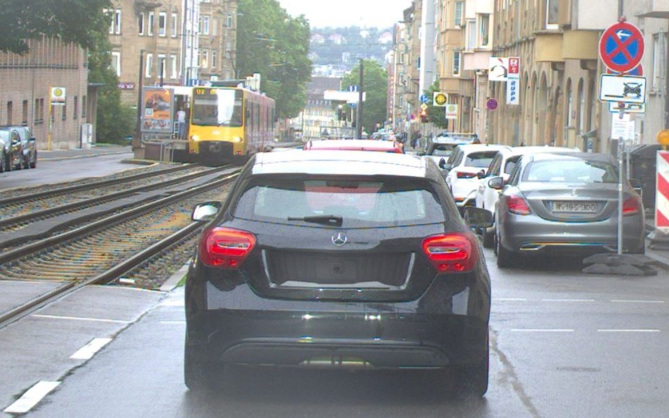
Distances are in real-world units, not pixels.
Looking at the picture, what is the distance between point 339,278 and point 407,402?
2008 mm

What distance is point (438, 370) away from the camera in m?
12.9

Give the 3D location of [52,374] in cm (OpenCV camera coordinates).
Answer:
(-173, 101, 1440)

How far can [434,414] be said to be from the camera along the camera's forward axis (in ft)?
41.9

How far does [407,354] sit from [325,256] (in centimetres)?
70

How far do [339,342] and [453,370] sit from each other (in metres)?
0.68

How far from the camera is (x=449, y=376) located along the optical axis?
12875 millimetres

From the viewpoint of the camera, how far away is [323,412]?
12.7 meters

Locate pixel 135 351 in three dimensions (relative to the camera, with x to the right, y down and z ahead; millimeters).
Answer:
(-1338, 955, 15756)

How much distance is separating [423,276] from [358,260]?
1.21 feet

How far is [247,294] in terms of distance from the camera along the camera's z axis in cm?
1276

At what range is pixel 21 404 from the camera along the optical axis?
1268 centimetres

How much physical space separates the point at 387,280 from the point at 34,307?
277 inches

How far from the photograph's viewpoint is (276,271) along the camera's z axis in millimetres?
12752

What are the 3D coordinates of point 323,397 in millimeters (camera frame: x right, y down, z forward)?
(-60, 1036, 12897)

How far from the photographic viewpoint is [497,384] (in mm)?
12807

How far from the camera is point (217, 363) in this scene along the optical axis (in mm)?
12787

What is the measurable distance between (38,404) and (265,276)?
1.41m
